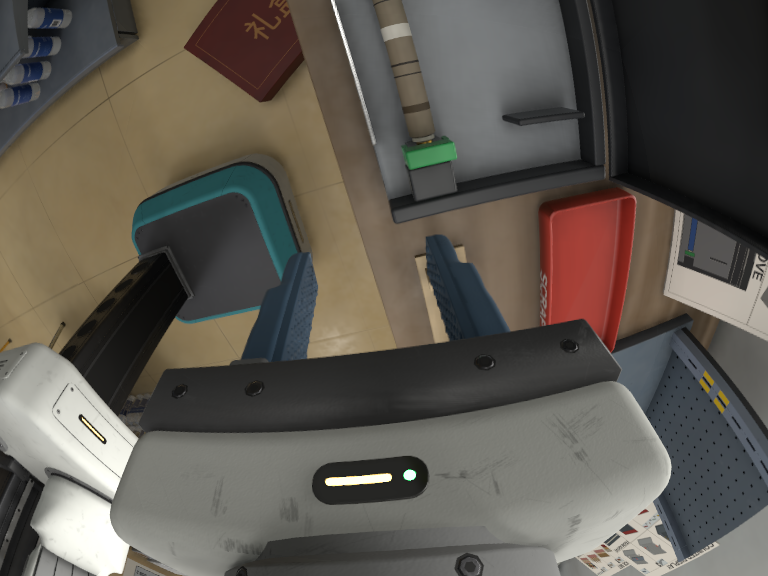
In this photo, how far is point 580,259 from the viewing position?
0.352m

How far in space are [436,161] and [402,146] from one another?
30 mm

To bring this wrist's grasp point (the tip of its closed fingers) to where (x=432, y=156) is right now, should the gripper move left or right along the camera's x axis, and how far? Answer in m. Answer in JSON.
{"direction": "right", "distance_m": 0.037}

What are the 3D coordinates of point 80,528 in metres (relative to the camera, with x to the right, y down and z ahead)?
(-0.366, 0.290, 0.233)

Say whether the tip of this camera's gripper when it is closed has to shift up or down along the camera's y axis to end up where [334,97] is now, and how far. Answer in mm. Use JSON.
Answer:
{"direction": "up", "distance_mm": 146}

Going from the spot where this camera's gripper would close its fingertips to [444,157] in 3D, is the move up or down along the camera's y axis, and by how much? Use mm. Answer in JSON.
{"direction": "up", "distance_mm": 70}

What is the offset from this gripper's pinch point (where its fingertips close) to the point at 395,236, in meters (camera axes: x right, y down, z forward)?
(0.018, -0.037, 0.169)

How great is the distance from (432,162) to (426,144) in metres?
0.014

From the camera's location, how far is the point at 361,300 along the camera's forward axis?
1316mm

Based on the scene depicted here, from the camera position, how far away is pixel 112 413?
12.33 inches

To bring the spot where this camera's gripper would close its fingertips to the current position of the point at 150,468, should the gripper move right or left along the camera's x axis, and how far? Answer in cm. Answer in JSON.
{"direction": "left", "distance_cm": 4.0}

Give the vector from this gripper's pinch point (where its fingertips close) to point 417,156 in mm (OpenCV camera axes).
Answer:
(27, -70, 43)

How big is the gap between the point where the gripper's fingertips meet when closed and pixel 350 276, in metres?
1.100

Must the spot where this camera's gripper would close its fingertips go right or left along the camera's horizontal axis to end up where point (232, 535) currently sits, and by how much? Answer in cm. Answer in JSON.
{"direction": "left", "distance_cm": 1.8}

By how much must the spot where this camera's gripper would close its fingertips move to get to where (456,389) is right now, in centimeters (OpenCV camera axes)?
(2.1, 3.2, -9.7)

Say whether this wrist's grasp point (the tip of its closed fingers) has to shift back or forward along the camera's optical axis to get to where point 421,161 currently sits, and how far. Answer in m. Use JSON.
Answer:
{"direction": "forward", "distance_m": 0.045}

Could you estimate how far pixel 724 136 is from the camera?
12.6cm

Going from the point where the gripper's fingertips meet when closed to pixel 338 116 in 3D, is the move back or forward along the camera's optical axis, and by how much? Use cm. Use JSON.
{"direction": "forward", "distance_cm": 10.5}

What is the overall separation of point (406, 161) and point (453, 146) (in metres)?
0.032

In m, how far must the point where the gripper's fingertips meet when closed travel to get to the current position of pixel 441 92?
0.149
